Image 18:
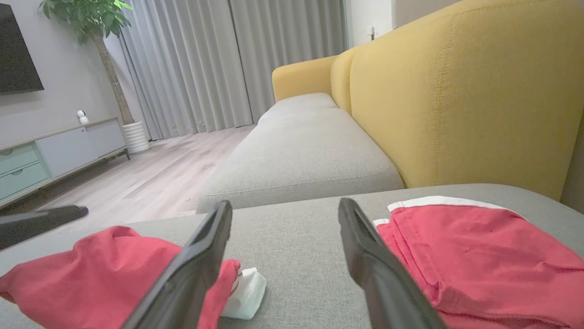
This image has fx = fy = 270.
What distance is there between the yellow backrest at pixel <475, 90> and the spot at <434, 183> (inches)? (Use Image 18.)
8.0 in

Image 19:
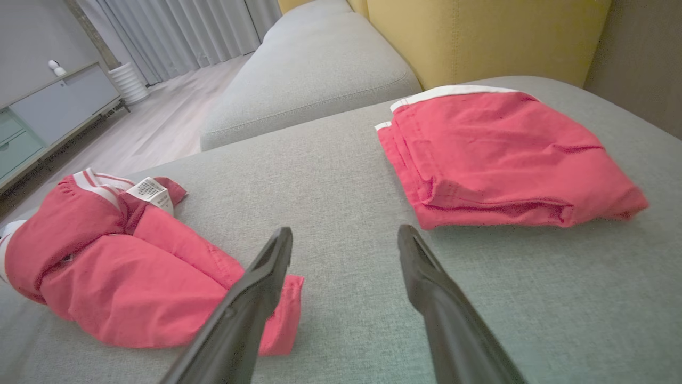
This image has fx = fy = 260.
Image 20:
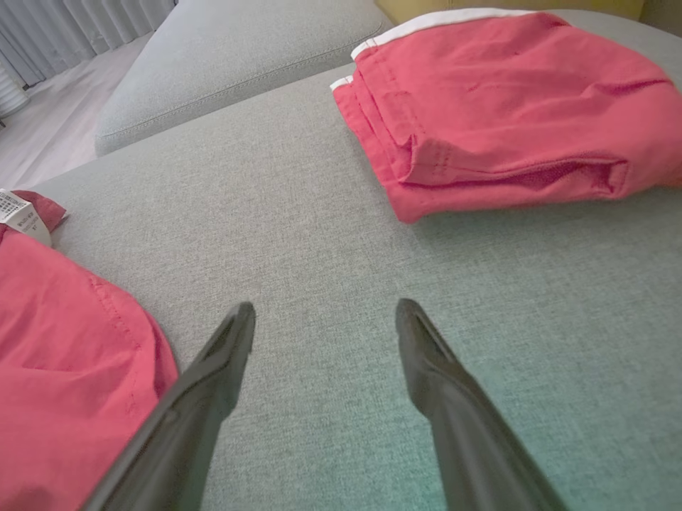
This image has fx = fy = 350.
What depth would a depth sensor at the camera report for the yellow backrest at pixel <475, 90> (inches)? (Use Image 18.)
20.3 in

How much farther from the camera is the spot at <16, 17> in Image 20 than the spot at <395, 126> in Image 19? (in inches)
102.2 in

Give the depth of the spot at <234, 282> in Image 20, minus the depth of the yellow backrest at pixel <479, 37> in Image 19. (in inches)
-10.5 in

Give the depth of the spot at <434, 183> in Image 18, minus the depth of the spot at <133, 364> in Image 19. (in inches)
16.1 in

